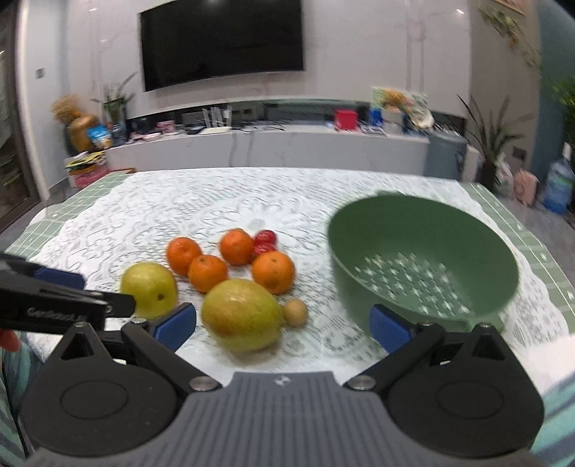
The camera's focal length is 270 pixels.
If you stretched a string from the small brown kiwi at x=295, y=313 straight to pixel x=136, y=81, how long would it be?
2.30 m

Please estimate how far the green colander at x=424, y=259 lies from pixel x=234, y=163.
1.57 m

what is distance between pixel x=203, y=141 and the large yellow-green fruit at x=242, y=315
1.69 m

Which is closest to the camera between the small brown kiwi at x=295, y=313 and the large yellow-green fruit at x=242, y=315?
the large yellow-green fruit

